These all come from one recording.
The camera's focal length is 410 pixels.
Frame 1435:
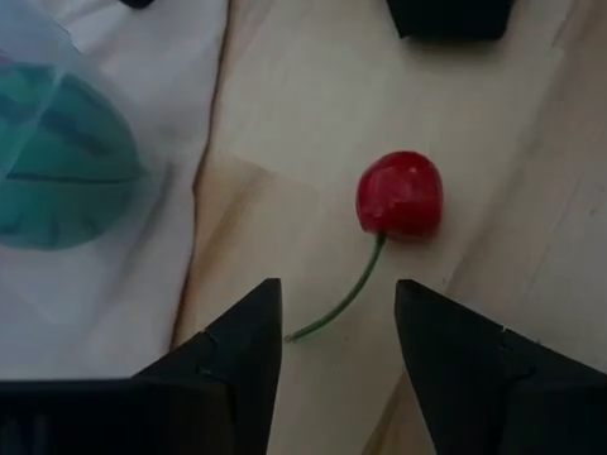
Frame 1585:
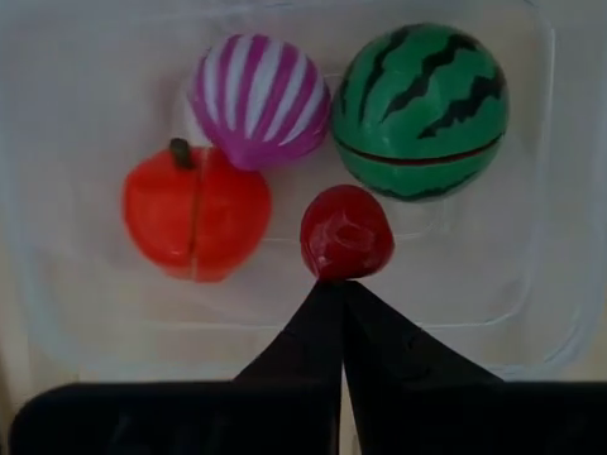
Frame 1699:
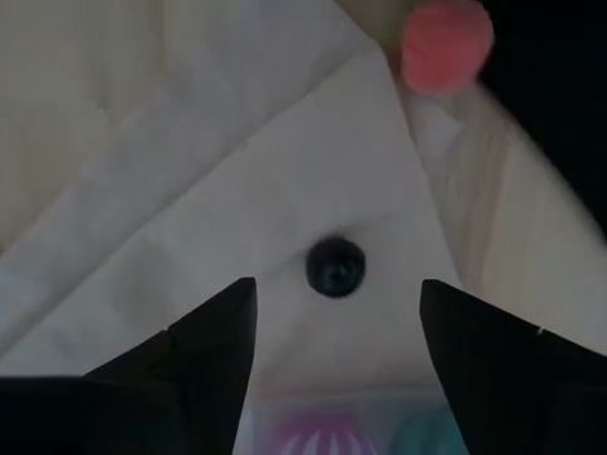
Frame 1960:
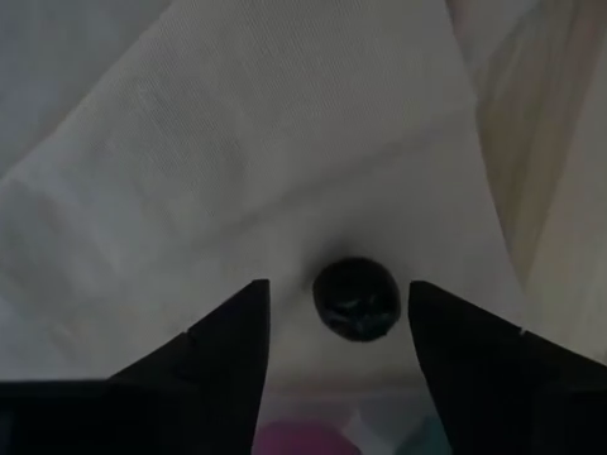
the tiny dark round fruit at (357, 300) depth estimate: 0.110 metres
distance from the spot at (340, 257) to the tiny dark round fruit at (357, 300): 0.015 metres
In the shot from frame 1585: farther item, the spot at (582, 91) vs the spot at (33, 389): The spot at (33, 389)
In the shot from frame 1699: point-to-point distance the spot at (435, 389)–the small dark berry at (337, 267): 0.090 metres
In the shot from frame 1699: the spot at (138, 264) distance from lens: 0.162 metres
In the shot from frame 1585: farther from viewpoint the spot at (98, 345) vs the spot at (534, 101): The spot at (98, 345)
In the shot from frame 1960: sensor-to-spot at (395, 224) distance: 0.115 metres
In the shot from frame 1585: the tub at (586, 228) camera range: 0.190 metres
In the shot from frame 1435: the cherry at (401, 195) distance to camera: 0.110 metres
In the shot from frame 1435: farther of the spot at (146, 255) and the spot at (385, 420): The spot at (146, 255)
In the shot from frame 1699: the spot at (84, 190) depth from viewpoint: 0.155 metres
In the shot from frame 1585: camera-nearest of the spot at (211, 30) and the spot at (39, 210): The spot at (211, 30)
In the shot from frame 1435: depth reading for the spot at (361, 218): 0.119 metres
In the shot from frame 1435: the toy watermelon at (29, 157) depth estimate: 0.118 metres
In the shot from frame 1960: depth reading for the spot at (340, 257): 0.119 metres
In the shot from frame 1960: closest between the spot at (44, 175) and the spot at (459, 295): The spot at (44, 175)
